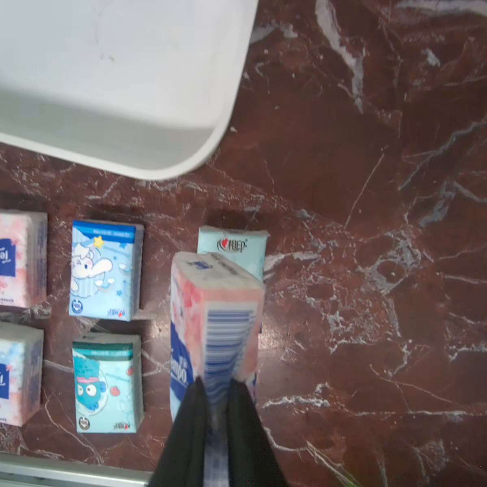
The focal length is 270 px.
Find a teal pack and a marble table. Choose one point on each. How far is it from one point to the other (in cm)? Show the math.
Teal pack: pixel (231, 245), depth ≈ 20.2 cm
Marble table: pixel (422, 210), depth ≈ 21.5 cm
Offset in the image plane ≈ 15.3 cm
Depth offset = 21.5 - 20.2 = 1.3 cm
Distance = sqrt(offset in the image plane^2 + depth offset^2) = sqrt(15.3^2 + 1.3^2) = 15.4 cm
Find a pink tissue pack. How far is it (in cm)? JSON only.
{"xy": [212, 303], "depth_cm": 8.2}
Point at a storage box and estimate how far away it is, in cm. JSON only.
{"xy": [63, 62], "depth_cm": 23.0}
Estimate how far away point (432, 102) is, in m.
0.21
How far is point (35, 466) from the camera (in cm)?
27.4
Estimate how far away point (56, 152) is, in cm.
17.3
